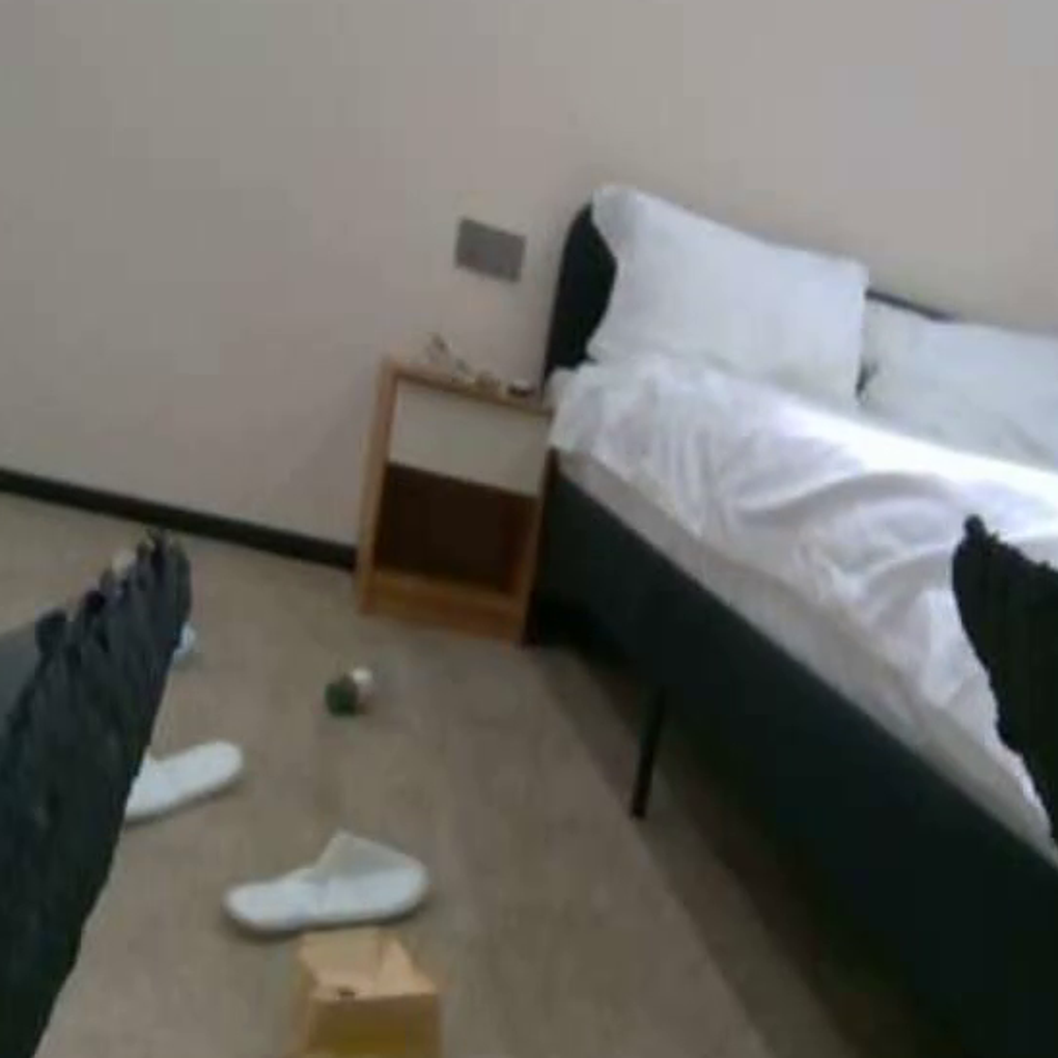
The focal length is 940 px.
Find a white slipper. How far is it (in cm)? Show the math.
Pixel: (360, 881)
Edge pixels: (229, 892), (425, 870)
Size in the image = √((425 - 229)² + (892 - 870)²) = 197 px
True size ≈ 24.3 cm
Depth = focal length · true size / size in the image = 940 · 24.3 / 197 = 115.9 cm
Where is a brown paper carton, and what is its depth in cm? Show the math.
Pixel: (365, 1031)
Edge pixels: (296, 1017), (438, 1010)
Size in the image = √((438 - 296)² + (1017 - 1010)²) = 142 px
True size ≈ 13.8 cm
Depth = focal length · true size / size in the image = 940 · 13.8 / 142 = 91.4 cm
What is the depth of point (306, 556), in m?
2.488
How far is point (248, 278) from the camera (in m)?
2.344
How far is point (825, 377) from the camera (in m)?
2.322
